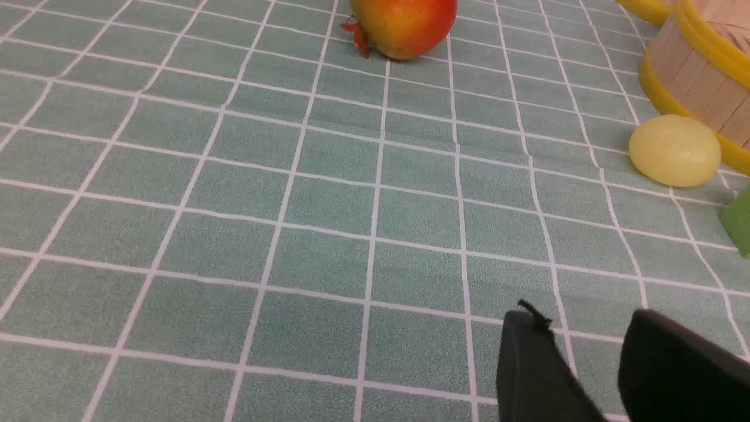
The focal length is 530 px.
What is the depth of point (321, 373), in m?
0.21
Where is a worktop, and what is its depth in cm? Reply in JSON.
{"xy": [263, 234], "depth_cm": 25.1}
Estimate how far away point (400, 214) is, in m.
0.28
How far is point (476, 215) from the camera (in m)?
0.29
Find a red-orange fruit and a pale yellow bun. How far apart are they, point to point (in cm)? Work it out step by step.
Red-orange fruit: at (404, 26), depth ≈ 34.9 cm
Pale yellow bun: at (674, 150), depth ≈ 32.4 cm
Offset in the image plane ≈ 18.4 cm
Depth offset = 34.9 − 32.4 = 2.5 cm
Distance = √(offset in the image plane² + depth offset²) = √(18.4² + 2.5²) = 18.6 cm
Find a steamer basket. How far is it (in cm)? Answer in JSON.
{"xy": [702, 65], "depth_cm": 36.6}
